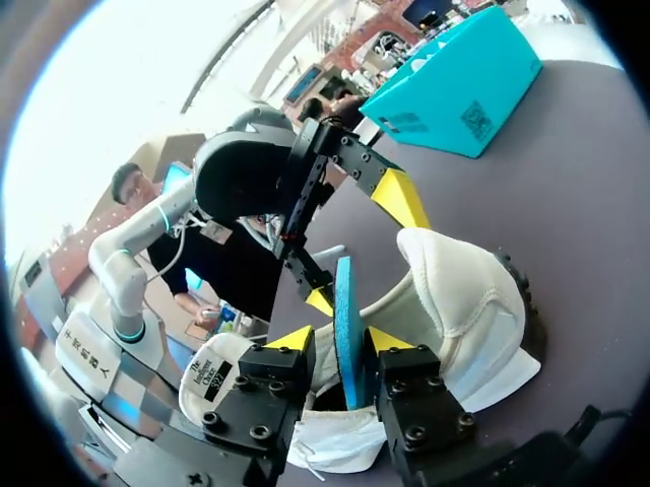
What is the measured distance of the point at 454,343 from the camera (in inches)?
2.68

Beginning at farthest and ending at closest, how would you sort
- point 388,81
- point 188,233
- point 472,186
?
point 188,233 → point 388,81 → point 472,186

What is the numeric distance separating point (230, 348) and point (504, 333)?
0.532 feet

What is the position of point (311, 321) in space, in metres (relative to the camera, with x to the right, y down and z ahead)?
(-0.057, 0.141, 0.400)

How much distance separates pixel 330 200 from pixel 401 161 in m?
0.416

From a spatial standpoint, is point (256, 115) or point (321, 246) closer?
point (256, 115)

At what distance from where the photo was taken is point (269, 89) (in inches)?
205.50

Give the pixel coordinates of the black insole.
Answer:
(342, 289)

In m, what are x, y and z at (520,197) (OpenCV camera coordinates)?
(0.179, -0.052, 0.152)

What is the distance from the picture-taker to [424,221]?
0.106m

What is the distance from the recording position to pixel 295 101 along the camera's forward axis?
537.4cm

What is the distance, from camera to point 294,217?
18.0 centimetres

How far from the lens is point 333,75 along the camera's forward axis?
4.645 meters

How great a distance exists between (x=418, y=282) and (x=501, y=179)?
0.699 feet

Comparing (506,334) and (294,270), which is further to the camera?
(294,270)

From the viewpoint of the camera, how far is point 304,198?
0.169 meters

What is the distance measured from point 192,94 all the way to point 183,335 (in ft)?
22.392

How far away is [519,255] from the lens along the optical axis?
5.28 inches
